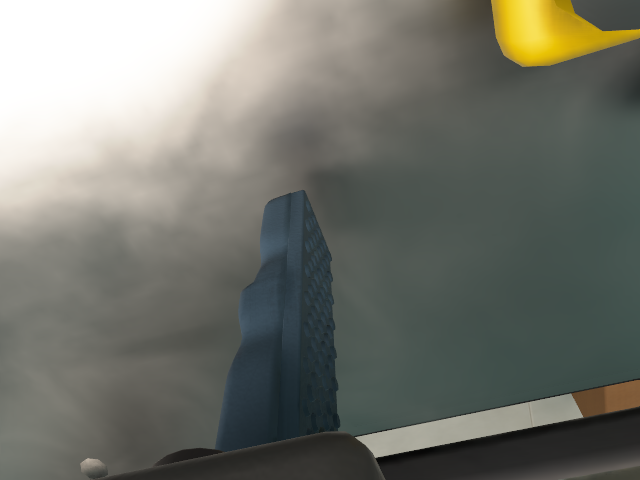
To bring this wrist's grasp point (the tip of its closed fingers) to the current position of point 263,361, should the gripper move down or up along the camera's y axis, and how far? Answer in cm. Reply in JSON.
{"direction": "down", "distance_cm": 2.6}

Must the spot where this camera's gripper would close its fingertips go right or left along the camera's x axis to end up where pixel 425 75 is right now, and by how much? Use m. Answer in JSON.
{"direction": "right", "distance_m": 0.027}

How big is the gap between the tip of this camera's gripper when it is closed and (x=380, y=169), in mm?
25

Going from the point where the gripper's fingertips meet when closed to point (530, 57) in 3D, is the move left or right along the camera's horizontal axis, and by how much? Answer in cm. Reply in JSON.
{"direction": "right", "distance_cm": 4.1}

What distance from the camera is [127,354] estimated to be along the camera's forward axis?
185mm

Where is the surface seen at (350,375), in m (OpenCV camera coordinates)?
(0.011, 0.050, 0.191)

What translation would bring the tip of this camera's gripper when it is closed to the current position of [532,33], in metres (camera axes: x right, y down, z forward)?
(0.040, -0.034, -0.040)

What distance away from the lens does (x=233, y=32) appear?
0.13 meters

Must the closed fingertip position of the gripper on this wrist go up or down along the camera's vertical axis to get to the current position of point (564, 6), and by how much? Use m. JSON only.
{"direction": "up", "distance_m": 0.035}

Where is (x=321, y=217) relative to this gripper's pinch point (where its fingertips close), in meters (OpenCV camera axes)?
(0.000, -0.002, 0.018)

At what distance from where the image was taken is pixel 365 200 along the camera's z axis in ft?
0.50

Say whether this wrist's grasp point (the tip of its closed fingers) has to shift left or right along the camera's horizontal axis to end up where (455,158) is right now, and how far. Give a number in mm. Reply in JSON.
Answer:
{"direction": "right", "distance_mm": 38}

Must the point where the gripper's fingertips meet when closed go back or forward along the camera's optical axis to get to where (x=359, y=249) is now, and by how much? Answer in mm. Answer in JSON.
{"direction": "forward", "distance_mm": 24}

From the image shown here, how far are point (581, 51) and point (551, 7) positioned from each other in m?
0.01

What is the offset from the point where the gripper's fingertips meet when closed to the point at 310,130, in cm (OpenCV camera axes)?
(-0.3, -2.5, 0.3)

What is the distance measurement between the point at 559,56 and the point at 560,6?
11 millimetres

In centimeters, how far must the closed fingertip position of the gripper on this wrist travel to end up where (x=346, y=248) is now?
2.6

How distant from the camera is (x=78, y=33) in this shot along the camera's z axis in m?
0.13

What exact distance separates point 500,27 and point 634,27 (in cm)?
2.3

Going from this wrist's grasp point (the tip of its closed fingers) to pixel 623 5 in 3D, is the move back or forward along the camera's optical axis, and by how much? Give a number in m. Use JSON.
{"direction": "back", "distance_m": 0.051}
